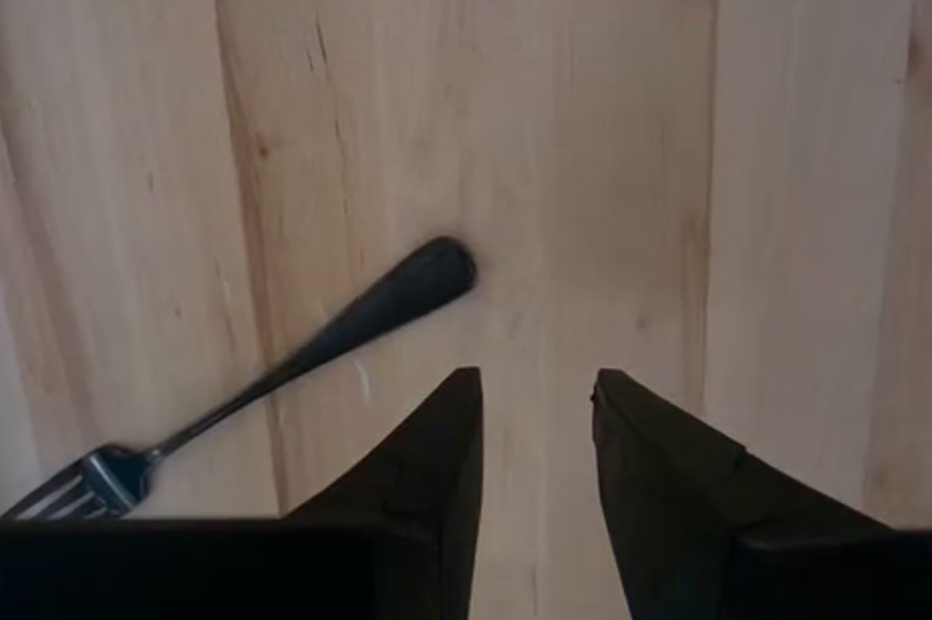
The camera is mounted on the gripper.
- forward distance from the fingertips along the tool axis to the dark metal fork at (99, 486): 9.7cm
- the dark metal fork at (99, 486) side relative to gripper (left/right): left
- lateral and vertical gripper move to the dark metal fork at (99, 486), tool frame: left 15.1cm, down 8.9cm
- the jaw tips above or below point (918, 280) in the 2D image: below
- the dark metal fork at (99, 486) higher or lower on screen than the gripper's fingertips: lower
